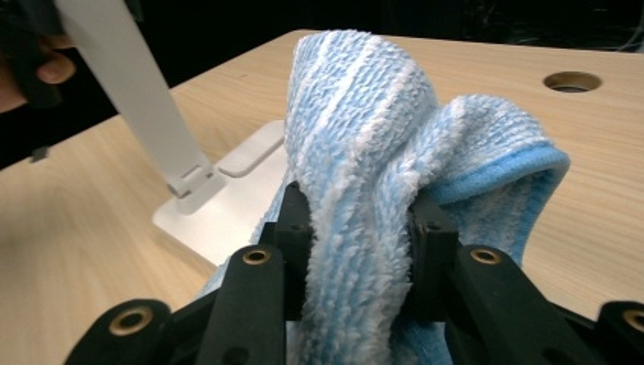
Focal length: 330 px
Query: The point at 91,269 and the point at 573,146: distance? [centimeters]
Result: 40.9 centimeters
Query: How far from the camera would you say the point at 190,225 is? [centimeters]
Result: 27.2 centimeters
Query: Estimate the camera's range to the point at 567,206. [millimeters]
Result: 223 millimeters
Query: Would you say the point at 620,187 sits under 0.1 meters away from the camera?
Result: nope
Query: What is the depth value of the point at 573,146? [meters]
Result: 0.265 meters
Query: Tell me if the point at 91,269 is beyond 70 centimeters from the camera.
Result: nope
